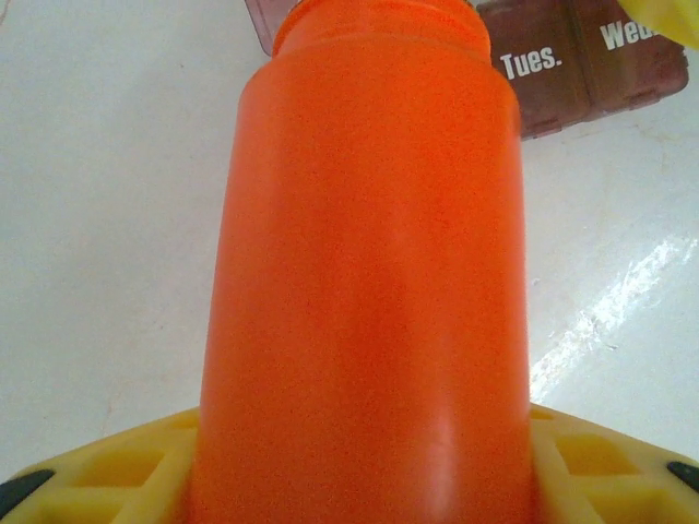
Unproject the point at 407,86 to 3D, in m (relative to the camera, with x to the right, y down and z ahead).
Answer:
(0.008, -0.025, 0.061)

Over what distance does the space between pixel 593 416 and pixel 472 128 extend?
12.9 cm

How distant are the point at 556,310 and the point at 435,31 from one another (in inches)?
4.24

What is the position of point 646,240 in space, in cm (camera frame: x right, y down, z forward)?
(10.0, -0.7, 14.4)

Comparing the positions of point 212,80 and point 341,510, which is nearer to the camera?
point 341,510

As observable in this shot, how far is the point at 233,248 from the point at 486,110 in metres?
0.044

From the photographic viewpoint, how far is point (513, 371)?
61 millimetres

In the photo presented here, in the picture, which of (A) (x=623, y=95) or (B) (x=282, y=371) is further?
(A) (x=623, y=95)

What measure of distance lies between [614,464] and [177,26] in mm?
165

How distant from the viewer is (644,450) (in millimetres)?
63

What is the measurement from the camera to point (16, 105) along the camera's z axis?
0.470 feet

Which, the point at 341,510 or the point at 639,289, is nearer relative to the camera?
the point at 341,510

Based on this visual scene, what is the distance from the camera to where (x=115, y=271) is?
0.147 m

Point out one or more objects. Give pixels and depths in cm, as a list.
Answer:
- containers [595, 66]: 12.1 cm
- orange bottle [371, 274]: 5.5 cm

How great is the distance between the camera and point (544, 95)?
0.121 m

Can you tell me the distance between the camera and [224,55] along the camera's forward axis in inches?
5.59

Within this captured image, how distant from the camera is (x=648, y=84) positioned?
12.1 centimetres

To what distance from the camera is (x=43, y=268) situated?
0.147 meters
